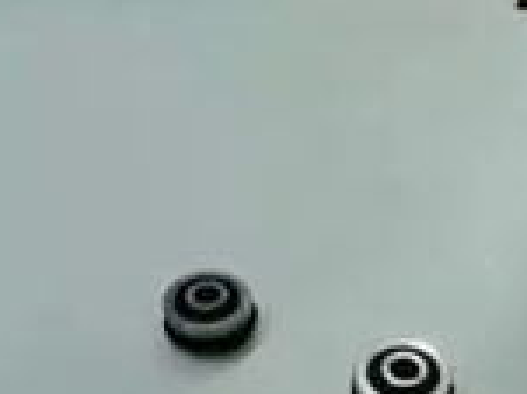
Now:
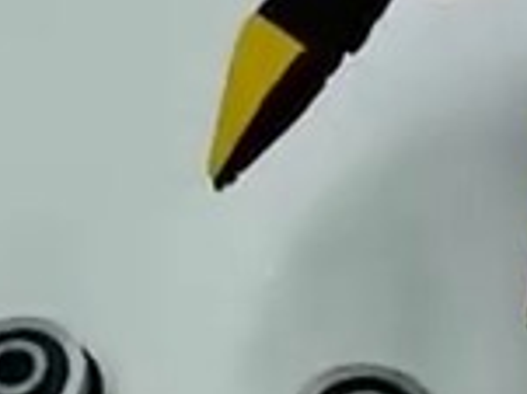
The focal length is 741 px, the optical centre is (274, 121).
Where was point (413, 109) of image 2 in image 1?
[521, 206]
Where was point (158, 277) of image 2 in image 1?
[314, 273]
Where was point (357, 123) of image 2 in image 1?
[478, 208]
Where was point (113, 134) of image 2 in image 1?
[309, 183]
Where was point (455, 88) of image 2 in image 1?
out of view
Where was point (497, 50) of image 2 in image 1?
out of view
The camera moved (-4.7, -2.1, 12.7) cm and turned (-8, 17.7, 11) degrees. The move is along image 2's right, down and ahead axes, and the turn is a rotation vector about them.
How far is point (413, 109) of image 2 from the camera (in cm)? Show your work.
In image 1: (521, 206)
Lens distortion: too large to triangulate
Estimated depth ≈ 31.5 cm
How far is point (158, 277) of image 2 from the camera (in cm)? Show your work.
In image 1: (314, 273)
Lens distortion: small
Corrected for the turn = (314, 273) rotated by (8, -17.7, -11) degrees = (102, 182)
Parallax in y = 182 - 277 = -95 px
Pixels from centre = 182 - 121 = 61 px
Depth = (focal length × move down - pixels from centre × move ahead) / parallax = (741 × (-2.1) - 61 × 12.7) / (-95) = (-1556.1 - 774.7) / (-95) = -2330.8 / (-95) = 24.5 cm
